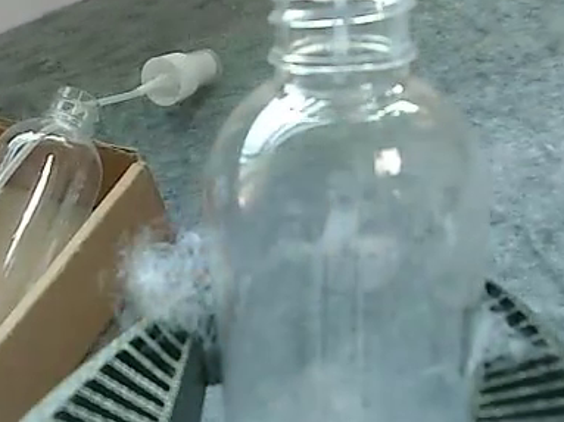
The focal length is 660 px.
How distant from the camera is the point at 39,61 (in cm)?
38.6

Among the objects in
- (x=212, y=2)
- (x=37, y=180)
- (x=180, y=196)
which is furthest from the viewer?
(x=212, y=2)

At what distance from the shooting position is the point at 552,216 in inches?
9.45

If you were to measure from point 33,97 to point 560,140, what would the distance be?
26.6cm

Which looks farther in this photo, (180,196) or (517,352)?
(180,196)

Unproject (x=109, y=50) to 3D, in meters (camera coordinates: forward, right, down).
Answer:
(0.378, -0.099, -0.092)

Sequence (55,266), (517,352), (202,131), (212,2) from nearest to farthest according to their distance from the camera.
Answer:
(517,352) → (55,266) → (202,131) → (212,2)

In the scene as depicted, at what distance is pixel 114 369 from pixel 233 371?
0.072 feet

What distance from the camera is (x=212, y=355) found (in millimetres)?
119

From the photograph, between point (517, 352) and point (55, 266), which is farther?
point (55, 266)

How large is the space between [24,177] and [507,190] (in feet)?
0.58

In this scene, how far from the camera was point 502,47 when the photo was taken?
309 mm

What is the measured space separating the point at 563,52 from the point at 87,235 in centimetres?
21.9

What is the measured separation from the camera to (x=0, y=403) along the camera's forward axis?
0.20 m

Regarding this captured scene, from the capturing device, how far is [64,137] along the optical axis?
0.24 m

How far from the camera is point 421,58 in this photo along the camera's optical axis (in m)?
0.32

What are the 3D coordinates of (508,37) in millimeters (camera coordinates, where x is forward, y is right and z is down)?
(313, 105, -81)

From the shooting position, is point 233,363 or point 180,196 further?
point 180,196

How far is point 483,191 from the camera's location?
0.818 feet

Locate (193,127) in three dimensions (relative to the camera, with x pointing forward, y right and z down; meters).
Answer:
(0.316, -0.042, -0.040)

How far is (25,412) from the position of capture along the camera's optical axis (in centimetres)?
21.6

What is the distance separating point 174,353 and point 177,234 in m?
0.16

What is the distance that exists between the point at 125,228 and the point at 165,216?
0.02 meters
